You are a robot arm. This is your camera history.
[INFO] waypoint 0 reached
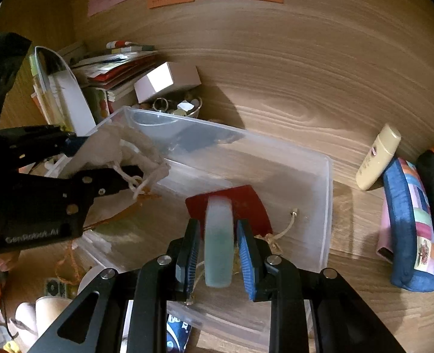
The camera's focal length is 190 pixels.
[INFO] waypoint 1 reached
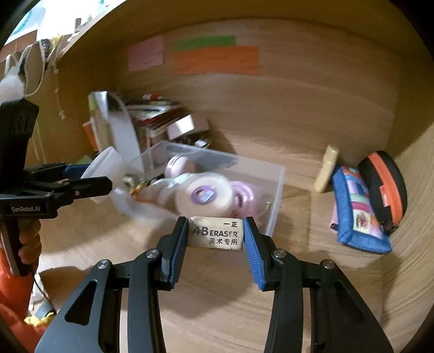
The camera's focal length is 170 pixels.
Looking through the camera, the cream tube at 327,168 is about 27 centimetres away.
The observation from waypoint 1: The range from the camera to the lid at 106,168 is 15 centimetres.
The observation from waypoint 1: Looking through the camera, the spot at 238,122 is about 36 centimetres away.
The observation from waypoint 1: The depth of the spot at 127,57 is 35 centimetres.
